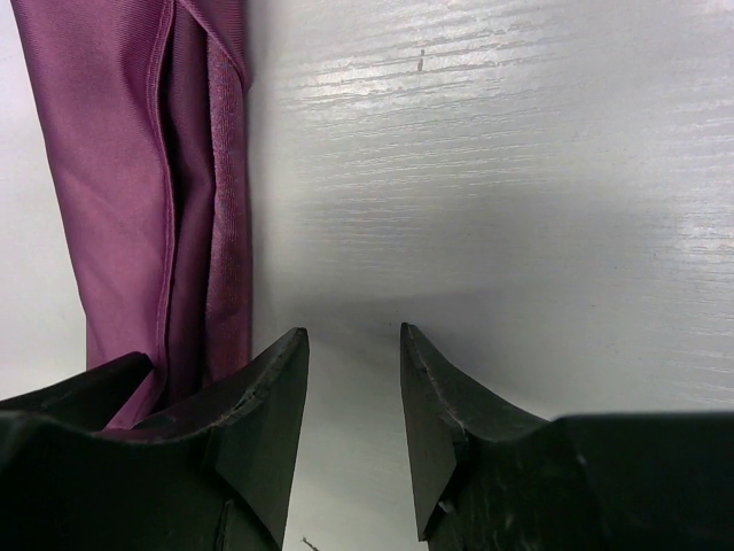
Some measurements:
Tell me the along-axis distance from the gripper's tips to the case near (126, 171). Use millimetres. Close to 53 millimetres.
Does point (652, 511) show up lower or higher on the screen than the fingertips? In the photo, point (652, 511) appears lower than the fingertips.
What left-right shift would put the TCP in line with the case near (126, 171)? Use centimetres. Should be 8.2 centimetres left.
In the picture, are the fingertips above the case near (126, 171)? No.
